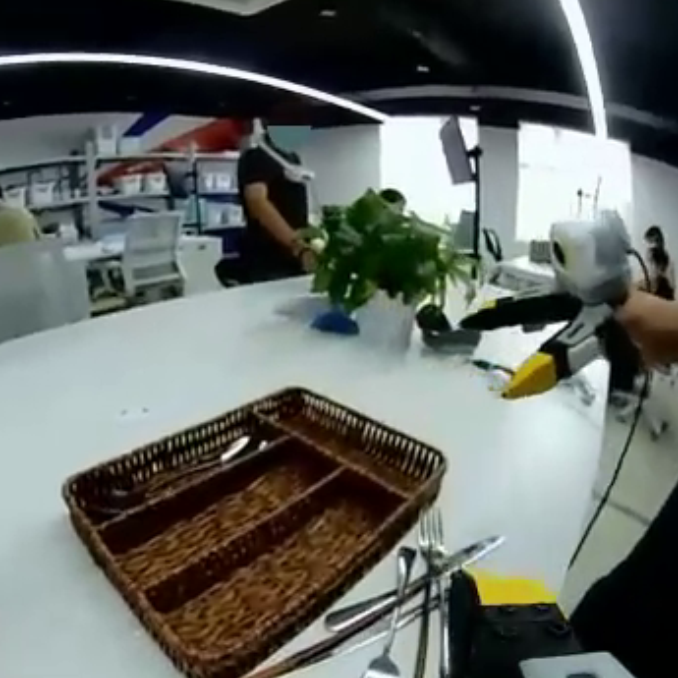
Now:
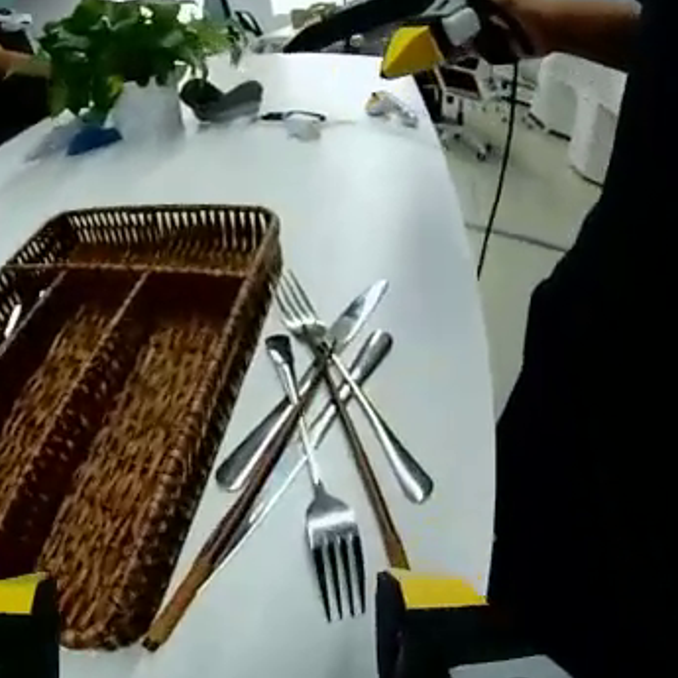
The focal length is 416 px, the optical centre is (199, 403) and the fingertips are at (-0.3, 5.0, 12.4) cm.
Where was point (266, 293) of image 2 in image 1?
[416, 515]
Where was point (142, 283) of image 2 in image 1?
[338, 473]
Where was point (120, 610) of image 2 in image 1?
[217, 664]
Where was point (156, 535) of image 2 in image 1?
[268, 633]
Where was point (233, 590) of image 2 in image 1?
out of view
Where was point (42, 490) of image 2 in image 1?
[210, 569]
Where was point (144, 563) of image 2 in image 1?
[250, 646]
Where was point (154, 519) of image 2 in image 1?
[273, 623]
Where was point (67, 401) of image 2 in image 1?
[253, 528]
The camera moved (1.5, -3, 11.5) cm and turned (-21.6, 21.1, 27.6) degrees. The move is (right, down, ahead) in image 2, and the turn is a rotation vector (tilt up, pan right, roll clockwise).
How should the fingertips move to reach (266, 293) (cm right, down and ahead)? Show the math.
In image 1: (416, 515)
Lens distortion: too large to triangulate
Estimated depth ~ 31.4 cm
Right of the camera ~ 5.2 cm
Down from the camera ~ -8.6 cm
From the fingertips = (right, down, depth) - fingertips = (5.2, -8.6, 31.4) - (-0.3, 5.0, 12.4) = (5.5, -13.6, 19.0) cm
Between the fingers? no
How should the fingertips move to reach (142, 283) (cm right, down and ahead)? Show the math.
In image 1: (338, 473)
Lens distortion: too large to triangulate
Estimated depth ~ 30.4 cm
Right of the camera ~ -4.3 cm
Down from the camera ~ -9.1 cm
From the fingertips = (right, down, depth) - fingertips = (-4.3, -9.1, 30.4) - (-0.3, 5.0, 12.4) = (-4.0, -14.1, 18.0) cm
Between the fingers? no
